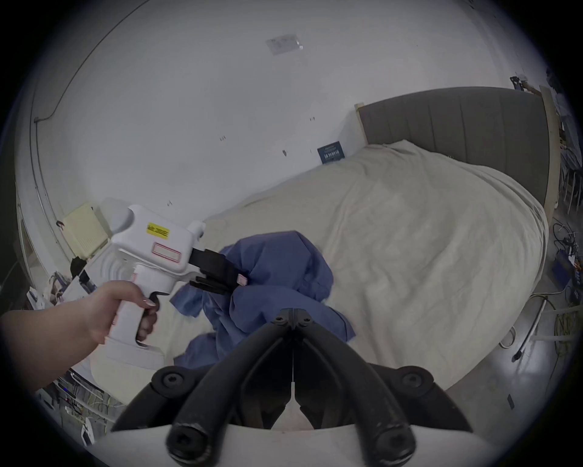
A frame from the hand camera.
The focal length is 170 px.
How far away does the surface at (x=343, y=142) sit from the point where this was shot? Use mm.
1102 mm
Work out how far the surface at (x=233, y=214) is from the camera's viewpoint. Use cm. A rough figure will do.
92 cm
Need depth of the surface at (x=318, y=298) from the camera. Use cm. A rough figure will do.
29 cm
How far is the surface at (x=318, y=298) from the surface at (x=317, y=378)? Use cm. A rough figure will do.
24 cm
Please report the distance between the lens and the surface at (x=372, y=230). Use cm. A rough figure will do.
38 cm
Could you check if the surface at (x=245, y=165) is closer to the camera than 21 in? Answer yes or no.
no
